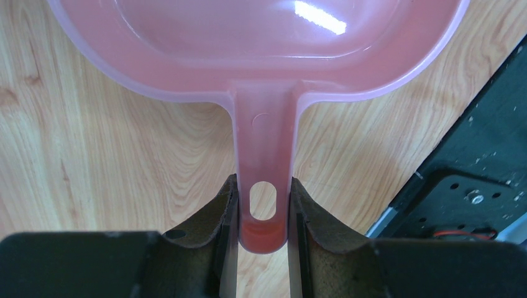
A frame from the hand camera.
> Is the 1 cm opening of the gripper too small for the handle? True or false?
true
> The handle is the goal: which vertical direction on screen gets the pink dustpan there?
down
